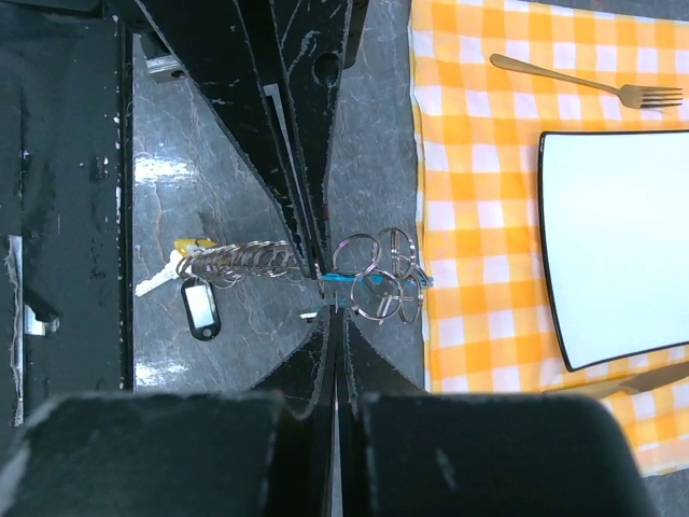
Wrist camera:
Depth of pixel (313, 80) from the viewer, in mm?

112 millimetres

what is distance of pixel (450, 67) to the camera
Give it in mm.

371 millimetres

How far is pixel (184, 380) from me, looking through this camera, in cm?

30.7 centimetres

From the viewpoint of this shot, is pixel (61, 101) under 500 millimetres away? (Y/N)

Y

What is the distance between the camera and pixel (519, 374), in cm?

37.6 centimetres

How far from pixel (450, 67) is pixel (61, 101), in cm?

30.9 centimetres

